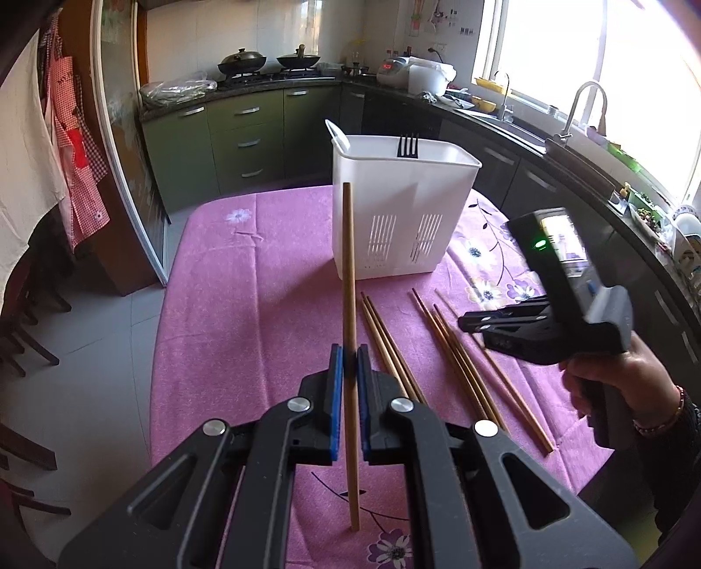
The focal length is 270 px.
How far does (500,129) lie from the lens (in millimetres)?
787

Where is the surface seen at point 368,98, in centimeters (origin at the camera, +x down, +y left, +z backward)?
(-107.5, -11.8, -126.0)

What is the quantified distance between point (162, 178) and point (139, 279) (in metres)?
0.665

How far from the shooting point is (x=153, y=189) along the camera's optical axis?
126.3 cm

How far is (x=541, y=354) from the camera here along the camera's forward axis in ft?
0.475

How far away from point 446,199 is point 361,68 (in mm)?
1995

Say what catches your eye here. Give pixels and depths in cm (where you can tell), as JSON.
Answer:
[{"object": "white spoon", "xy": [340, 136], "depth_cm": 22.1}, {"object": "black fork", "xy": [408, 147], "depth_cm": 25.8}, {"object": "pale wooden chopstick", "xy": [347, 263], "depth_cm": 14.6}, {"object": "sink counter", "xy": [570, 158]}, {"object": "white slotted utensil holder", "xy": [394, 219], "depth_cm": 26.0}, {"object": "purple tablecloth", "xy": [263, 280], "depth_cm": 31.5}]

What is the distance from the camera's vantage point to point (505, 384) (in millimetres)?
242

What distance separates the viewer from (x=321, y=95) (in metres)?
1.414

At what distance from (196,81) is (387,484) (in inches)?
75.89

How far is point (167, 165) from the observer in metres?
1.240

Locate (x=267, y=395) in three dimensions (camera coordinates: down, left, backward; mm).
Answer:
(99, 73, -225)

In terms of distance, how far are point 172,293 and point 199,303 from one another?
0.158 ft

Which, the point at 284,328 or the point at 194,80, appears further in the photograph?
the point at 194,80

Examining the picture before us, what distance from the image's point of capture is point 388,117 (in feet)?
3.958

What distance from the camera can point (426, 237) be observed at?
289 mm

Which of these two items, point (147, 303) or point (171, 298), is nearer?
point (171, 298)
